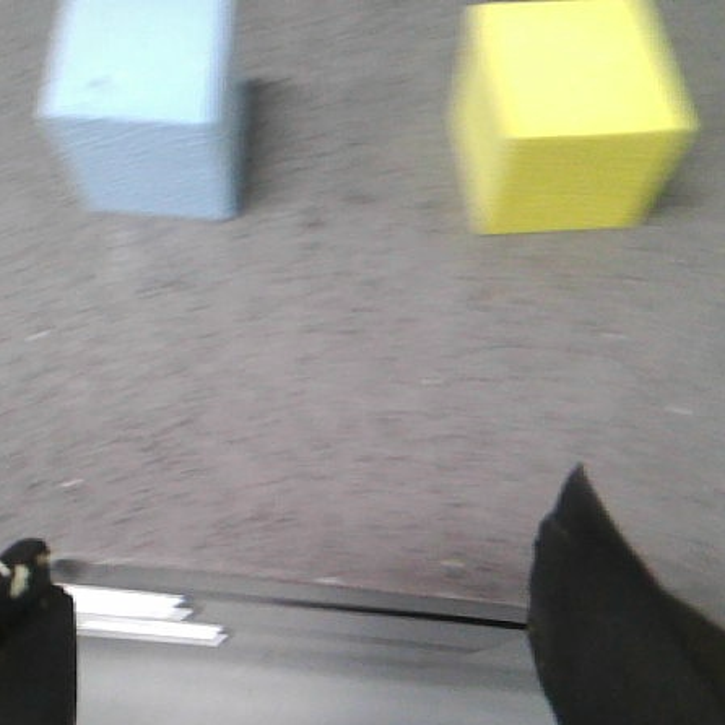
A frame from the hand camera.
[request] For the yellow cube at (571, 117), what's the left/right correction for the gripper? No need to be exact.
[reply] The lateral move that lines the hand up with the yellow cube at (571, 117) is 93 mm to the right.
[request] From the tips of the fingers, how far forward along the approach axis is the yellow cube at (571, 117)? No need to be exact.
[reply] In the gripper's forward direction, the gap from the tips to the yellow cube at (571, 117) measures 184 mm.
[request] wrist cam: the yellow cube at (571, 117) above or below the jaws' center line, how far
No need to be exact.
[reply] In tool coordinates, the vertical delta from the gripper's pointing axis to the yellow cube at (571, 117) is 56 mm up.
